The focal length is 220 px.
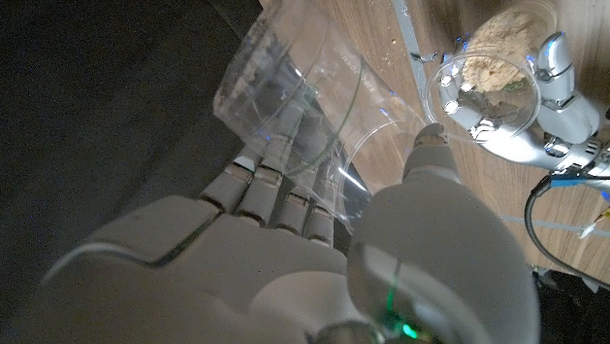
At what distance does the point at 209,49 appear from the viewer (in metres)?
0.42

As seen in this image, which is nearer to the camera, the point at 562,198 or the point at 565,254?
the point at 562,198

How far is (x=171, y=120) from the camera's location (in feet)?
1.25

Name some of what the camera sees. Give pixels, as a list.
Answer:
- sugar-filled cup [487, 88]

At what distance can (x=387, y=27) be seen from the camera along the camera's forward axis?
1.177 ft

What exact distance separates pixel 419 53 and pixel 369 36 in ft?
0.30

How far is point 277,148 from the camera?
10.7cm

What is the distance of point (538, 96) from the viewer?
7.28 inches

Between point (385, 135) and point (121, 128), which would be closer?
point (385, 135)

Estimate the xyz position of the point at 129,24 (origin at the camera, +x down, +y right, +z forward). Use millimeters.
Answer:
(-208, -268, 345)

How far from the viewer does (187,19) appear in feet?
1.29

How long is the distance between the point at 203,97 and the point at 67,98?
0.17 m

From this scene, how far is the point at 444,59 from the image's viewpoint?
345mm

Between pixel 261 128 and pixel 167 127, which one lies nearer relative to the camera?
pixel 261 128

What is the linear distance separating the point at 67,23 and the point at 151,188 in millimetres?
226

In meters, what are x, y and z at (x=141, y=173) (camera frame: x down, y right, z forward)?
(0.003, -0.265, 0.358)

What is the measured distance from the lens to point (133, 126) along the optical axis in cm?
35.1

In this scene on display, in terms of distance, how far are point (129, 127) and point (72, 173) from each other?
0.297 feet
